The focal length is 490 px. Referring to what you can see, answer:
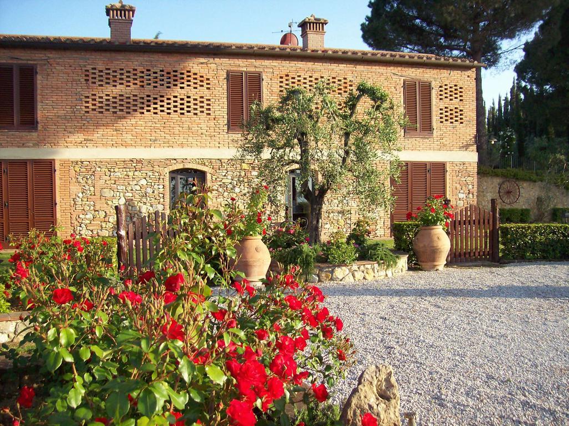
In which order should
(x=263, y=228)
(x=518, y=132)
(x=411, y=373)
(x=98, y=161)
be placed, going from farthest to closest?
(x=518, y=132) → (x=98, y=161) → (x=263, y=228) → (x=411, y=373)

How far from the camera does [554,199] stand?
61.3ft

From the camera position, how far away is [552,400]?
323 centimetres

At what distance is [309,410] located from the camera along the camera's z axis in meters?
2.51

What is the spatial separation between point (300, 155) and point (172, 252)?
624 centimetres

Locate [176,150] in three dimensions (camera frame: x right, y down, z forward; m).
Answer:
(-2.87, -1.65, 12.87)

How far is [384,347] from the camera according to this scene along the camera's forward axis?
4379 millimetres

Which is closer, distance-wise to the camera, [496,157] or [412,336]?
[412,336]

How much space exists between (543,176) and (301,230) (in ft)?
46.5

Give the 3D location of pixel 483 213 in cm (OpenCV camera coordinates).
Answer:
(395, 1, 968)

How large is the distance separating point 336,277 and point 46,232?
8.33 m

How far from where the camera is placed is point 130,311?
5.65 ft

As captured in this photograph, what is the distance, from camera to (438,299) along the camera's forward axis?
6380mm

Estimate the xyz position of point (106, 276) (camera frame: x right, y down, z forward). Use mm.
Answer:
(-1056, 376, 2888)

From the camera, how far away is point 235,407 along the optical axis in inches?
53.8

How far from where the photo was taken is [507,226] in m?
9.87

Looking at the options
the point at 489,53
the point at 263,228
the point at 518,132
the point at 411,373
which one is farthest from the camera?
the point at 518,132

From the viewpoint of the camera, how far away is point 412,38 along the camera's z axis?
20472mm

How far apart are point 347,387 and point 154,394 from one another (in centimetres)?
231

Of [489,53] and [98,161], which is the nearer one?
[98,161]

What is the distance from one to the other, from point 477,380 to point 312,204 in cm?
547

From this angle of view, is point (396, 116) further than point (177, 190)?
No

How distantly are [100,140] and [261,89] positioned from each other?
448 centimetres
